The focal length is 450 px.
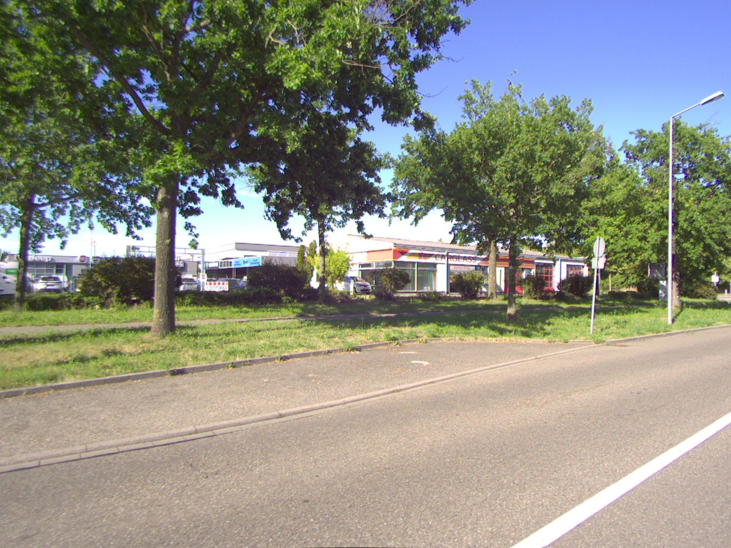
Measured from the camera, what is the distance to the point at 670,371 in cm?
818

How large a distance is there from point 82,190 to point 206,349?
9191 mm

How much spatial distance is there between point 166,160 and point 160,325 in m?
3.46

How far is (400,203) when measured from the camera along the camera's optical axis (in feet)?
104

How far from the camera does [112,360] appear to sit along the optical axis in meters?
7.48

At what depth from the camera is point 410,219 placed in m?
32.9

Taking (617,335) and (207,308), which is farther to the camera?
(207,308)

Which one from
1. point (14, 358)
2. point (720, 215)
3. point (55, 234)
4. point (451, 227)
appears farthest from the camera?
point (451, 227)

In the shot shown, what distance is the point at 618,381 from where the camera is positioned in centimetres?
733

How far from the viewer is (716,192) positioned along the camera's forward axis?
22353mm

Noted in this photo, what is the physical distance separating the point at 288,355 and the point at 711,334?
45.1ft

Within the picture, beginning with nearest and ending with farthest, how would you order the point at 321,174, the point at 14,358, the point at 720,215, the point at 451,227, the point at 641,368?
1. the point at 14,358
2. the point at 641,368
3. the point at 321,174
4. the point at 720,215
5. the point at 451,227

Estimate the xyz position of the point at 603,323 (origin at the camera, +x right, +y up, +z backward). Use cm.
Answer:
(815, -164, -1561)

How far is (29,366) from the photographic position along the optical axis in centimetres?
700

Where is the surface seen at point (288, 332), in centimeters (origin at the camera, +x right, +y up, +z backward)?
(-195, -144, -1141)

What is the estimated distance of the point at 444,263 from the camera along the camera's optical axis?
4148cm

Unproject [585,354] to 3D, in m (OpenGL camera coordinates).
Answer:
(5.07, -1.78, -10.50)

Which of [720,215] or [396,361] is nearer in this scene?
[396,361]

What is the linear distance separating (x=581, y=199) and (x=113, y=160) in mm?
14572

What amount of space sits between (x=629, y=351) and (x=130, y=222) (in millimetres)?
16805

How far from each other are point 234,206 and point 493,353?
11234 mm

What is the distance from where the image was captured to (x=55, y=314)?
1462cm

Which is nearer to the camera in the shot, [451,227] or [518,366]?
[518,366]
